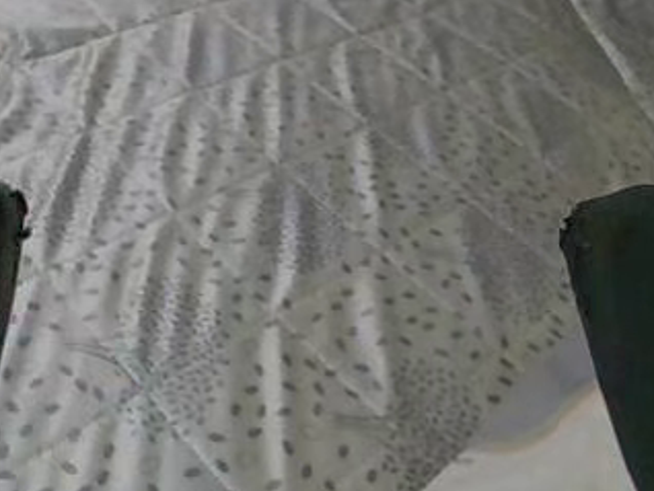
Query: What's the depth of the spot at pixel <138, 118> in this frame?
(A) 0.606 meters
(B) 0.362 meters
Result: A
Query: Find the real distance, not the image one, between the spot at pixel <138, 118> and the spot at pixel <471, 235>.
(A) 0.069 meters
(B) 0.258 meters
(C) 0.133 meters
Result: B
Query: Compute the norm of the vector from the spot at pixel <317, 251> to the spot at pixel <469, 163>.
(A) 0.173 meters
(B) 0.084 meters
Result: A
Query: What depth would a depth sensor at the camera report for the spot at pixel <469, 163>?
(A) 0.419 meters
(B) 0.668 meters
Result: B
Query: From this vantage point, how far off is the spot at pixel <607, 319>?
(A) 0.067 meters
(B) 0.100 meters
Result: B
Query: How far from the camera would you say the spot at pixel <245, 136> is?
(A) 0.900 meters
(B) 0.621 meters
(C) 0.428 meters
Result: B
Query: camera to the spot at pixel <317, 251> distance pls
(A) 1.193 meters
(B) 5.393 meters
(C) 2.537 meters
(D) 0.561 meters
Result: D
